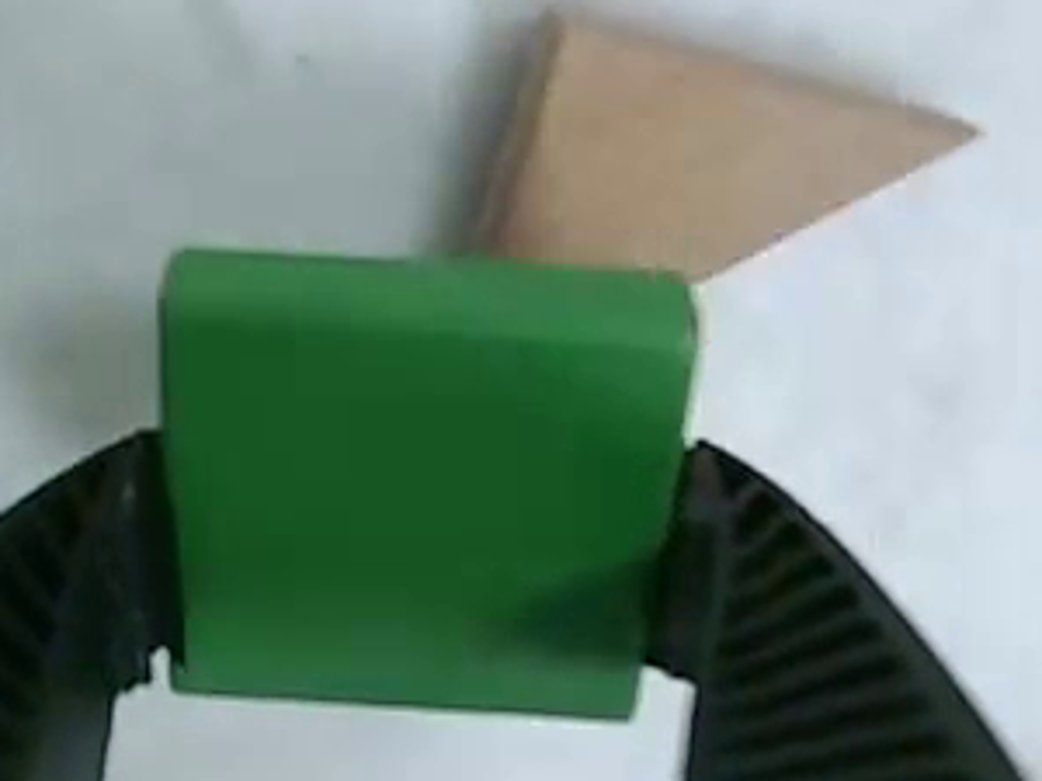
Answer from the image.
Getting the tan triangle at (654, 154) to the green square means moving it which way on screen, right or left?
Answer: left
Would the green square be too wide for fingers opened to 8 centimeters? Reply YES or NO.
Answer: NO
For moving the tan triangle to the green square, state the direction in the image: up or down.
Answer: down
